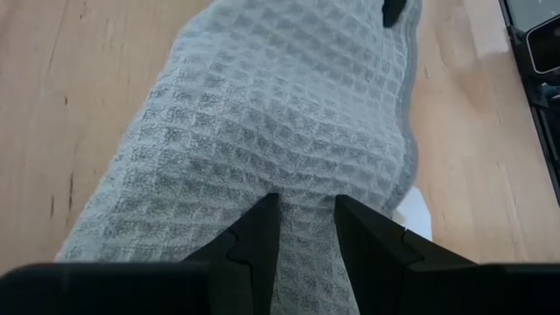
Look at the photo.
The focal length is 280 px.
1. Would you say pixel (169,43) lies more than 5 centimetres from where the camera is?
Yes
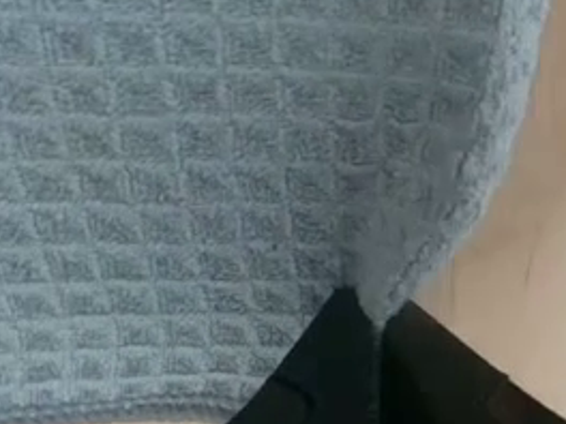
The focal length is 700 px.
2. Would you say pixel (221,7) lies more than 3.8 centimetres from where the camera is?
Yes
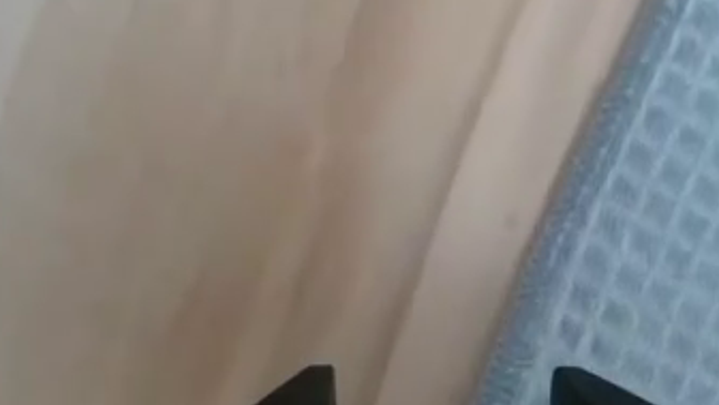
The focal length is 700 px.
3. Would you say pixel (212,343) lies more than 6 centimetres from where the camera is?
Yes
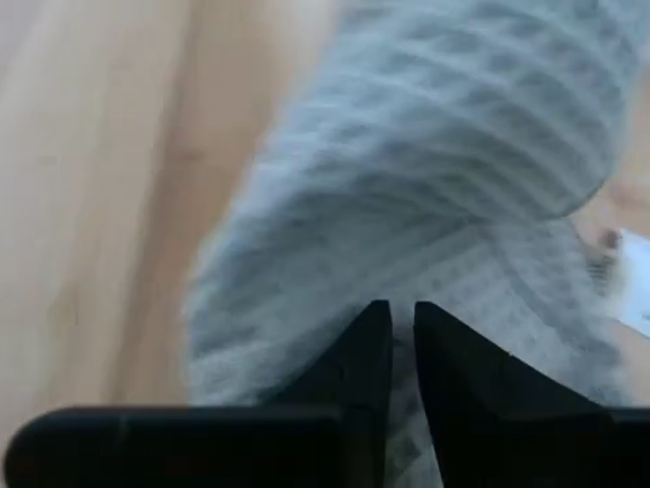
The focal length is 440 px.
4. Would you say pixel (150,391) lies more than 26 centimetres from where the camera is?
No
